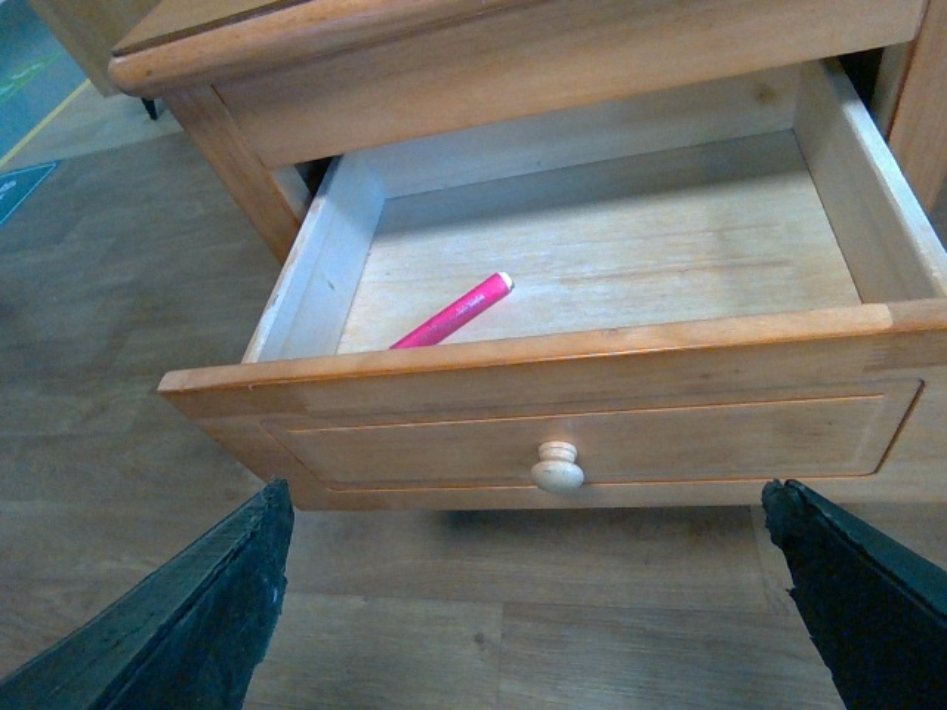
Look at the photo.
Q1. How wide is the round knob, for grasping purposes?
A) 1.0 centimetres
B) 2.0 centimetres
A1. B

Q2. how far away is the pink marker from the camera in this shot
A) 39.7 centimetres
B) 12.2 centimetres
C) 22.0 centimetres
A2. A

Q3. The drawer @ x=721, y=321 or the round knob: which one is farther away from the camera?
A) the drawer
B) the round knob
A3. B

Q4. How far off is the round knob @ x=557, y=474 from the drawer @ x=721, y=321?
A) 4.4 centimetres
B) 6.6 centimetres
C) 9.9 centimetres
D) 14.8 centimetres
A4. C

